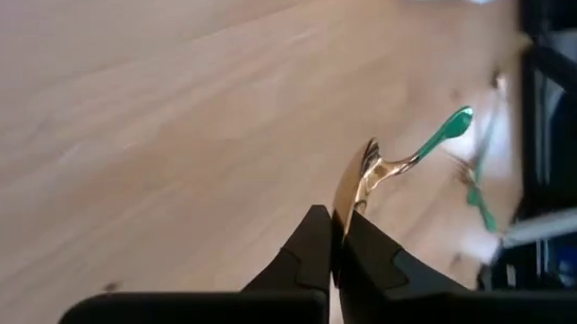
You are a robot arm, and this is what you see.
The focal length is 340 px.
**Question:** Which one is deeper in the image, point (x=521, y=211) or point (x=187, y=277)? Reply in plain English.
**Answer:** Point (x=521, y=211) is further away.

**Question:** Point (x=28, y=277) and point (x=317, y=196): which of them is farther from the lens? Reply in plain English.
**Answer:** Probably point (x=317, y=196).

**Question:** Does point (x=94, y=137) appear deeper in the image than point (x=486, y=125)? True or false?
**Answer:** false

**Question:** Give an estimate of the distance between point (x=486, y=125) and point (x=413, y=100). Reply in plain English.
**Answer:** My estimate is 7.1 inches.

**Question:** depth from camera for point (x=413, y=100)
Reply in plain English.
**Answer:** Somewhere near 10.4 inches.

